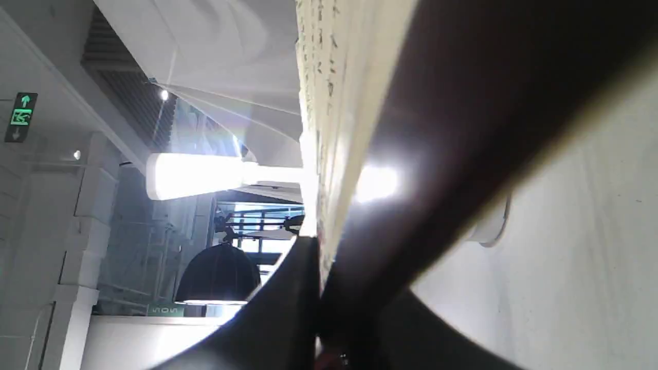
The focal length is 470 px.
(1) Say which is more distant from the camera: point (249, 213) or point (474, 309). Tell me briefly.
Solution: Probably point (249, 213).
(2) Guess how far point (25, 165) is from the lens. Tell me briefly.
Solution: 406 cm, roughly.
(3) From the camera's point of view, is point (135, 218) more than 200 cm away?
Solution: yep
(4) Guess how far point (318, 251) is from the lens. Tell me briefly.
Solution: Looks like 11 cm.
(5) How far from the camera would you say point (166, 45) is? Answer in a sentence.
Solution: I'd estimate 176 cm.
